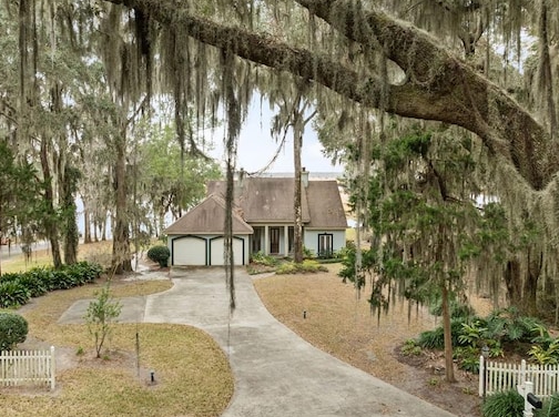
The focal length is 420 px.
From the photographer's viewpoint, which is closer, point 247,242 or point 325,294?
point 325,294

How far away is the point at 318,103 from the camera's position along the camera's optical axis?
224 inches

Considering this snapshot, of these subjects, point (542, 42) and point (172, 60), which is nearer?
point (542, 42)

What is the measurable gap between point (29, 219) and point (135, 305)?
483 centimetres

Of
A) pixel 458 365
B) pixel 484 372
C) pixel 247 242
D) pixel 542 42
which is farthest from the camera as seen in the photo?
pixel 247 242

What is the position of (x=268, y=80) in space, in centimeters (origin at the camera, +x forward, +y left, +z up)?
(876, 23, 268)

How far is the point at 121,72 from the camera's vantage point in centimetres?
590

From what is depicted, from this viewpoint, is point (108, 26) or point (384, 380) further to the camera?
point (384, 380)

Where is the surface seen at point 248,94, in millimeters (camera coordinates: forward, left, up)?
(6945, 511, 1885)

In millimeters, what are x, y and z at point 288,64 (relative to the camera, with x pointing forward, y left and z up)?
(4416, -95, 1509)

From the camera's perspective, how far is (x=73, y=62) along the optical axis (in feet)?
41.0

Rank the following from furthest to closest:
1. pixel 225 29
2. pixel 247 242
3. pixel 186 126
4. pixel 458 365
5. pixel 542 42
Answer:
pixel 247 242
pixel 458 365
pixel 186 126
pixel 225 29
pixel 542 42

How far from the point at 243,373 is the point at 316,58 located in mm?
6020

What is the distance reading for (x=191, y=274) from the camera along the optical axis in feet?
61.8

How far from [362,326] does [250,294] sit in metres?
4.75

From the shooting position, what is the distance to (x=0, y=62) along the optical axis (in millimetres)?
12009

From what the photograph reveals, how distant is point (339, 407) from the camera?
676cm

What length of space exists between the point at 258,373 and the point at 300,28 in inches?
267

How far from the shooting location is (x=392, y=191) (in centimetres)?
745

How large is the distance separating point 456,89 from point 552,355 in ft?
21.7

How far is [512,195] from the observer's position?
436 cm

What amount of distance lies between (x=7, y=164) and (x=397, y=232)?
12.2m

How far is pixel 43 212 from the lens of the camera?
47.0 ft
